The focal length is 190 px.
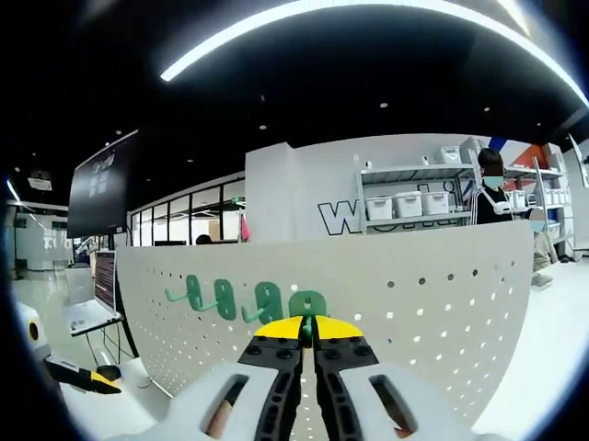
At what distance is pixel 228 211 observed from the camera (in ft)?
12.008

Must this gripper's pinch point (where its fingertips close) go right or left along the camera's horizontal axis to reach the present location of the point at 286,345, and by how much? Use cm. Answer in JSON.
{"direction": "left", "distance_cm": 2.0}

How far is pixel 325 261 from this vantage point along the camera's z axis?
151mm

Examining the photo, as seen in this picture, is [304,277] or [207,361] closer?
[304,277]

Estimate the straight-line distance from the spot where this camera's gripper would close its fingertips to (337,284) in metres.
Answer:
0.025

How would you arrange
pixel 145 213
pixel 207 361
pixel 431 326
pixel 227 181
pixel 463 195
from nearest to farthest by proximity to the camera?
pixel 431 326
pixel 207 361
pixel 463 195
pixel 227 181
pixel 145 213

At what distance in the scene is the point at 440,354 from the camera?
4.51 inches

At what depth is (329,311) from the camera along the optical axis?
0.147 m

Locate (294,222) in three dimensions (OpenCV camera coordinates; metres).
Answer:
(-0.164, -0.043, 2.719)

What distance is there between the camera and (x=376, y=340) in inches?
5.28

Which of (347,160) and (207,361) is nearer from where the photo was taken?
(207,361)

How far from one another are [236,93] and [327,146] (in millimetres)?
1524

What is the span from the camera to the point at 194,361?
197 mm

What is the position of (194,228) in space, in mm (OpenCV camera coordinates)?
(-2579, 56, 3999)

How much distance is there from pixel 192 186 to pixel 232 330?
468.6 centimetres

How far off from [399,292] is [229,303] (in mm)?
159

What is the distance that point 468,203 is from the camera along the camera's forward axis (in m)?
2.057

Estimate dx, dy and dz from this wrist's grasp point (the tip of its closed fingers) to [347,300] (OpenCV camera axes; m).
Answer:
(0.022, 0.004, 0.016)

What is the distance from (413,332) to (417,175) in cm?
249.8

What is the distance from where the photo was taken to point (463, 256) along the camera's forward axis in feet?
0.385

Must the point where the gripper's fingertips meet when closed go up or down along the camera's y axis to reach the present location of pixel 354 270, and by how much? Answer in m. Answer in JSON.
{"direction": "up", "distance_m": 0.021}

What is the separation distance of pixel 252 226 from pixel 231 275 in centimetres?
267.6

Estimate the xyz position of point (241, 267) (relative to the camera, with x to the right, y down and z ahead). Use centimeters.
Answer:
(-6.0, 3.9, 17.3)

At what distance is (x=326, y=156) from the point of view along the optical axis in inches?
107.58

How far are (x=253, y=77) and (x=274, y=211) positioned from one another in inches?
71.01

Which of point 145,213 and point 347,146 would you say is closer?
point 347,146

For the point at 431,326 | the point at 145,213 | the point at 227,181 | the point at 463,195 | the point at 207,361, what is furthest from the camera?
the point at 145,213
